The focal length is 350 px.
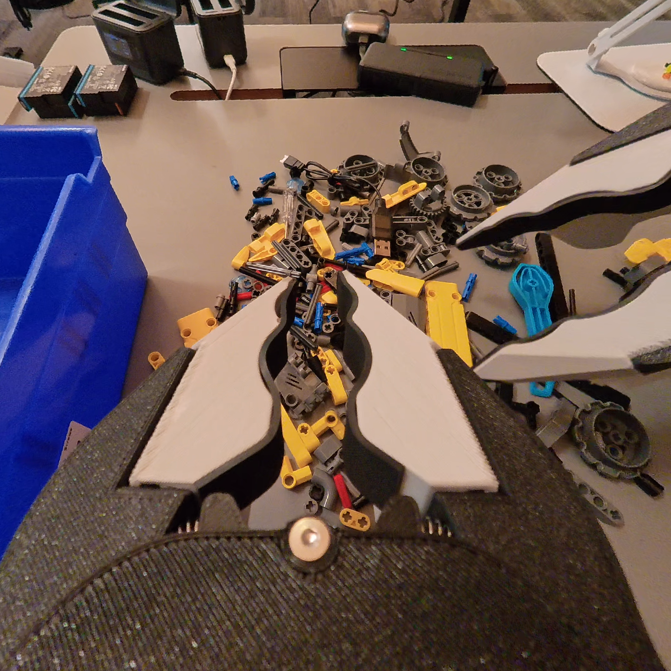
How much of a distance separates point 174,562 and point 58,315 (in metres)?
0.13

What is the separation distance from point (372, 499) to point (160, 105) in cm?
42.2

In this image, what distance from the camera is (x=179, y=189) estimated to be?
28.4cm

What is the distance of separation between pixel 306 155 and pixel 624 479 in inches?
12.85

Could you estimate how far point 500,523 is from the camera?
2.42 inches

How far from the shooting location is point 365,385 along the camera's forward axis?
85 millimetres

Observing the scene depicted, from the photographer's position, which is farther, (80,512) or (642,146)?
(642,146)

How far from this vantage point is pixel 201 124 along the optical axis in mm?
327

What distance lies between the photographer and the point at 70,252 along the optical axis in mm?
140

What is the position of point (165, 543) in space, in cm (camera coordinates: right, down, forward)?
(-2.5, 3.0, 5.2)

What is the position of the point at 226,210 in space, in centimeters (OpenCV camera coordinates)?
(-9.1, -10.4, 27.7)

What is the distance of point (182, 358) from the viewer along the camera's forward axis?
0.09 meters

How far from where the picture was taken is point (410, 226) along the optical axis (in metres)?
0.27

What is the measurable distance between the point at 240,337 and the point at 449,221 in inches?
9.23

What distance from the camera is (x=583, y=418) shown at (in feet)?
0.68

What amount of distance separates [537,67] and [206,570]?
1.871 feet

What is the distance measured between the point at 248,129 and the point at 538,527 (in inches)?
14.73

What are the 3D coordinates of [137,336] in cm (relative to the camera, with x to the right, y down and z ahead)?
(-13.0, -0.1, 22.1)

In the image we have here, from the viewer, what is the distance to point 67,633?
0.04m

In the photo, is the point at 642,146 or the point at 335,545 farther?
the point at 642,146
